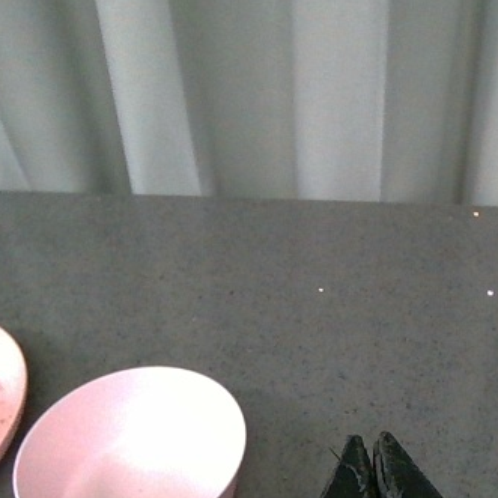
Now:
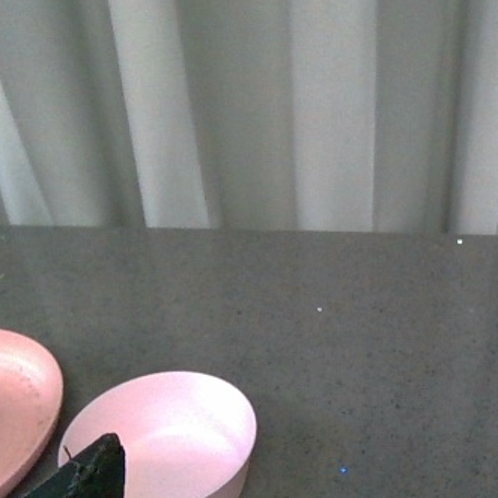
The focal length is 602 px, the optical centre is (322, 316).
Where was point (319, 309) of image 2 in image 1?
[321, 289]
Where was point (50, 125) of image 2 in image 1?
[22, 79]
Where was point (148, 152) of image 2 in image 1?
[132, 111]
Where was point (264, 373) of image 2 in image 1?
[257, 364]
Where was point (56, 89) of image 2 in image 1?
[27, 37]
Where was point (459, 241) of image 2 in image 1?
[476, 213]
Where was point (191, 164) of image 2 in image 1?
[181, 125]
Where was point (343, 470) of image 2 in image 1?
hidden
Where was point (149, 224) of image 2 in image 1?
[135, 191]
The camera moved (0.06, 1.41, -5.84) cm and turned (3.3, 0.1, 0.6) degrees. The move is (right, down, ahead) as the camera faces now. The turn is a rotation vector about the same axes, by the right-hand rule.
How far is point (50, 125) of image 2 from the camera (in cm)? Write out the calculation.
Match in image 1: (22, 79)
Lens distortion: small
Corrected for the turn = (22, 79) rotated by (-3.3, -0.1, -0.6) degrees = (25, 121)
Shift in x = 25 - 50 = -25 px
Pixels from centre = 25 - 322 = -297 px
Depth = (focal length * move right - pixels from centre * move ahead) / shift = (602 * 0.06 - (-297) * (-5.84)) / (-25) = (36.12 - 1734.48) / (-25) = -1698.36 / (-25) = 67.9 cm
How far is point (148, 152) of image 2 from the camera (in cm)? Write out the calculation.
Match in image 1: (132, 111)
Lens distortion: small
Corrected for the turn = (132, 111) rotated by (-3.3, -0.1, -0.6) degrees = (132, 151)
Shift in x = 132 - 148 = -16 px
Pixels from centre = 132 - 322 = -190 px
Depth = (focal length * move right - pixels from centre * move ahead) / shift = (602 * 0.06 - (-190) * (-5.84)) / (-16) = (36.12 - 1109.6) / (-16) = -1073.48 / (-16) = 67.1 cm
